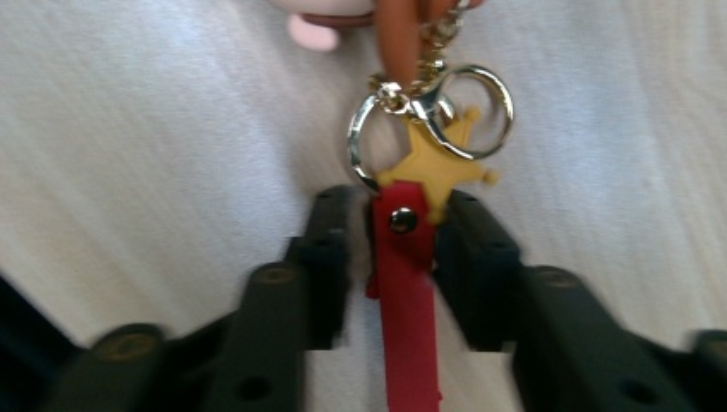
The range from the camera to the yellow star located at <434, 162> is 3 inches.
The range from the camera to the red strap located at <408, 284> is 4 inches.
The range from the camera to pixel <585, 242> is 4 inches.
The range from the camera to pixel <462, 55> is 4 inches.
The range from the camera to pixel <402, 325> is 4 inches.
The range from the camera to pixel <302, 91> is 4 inches.
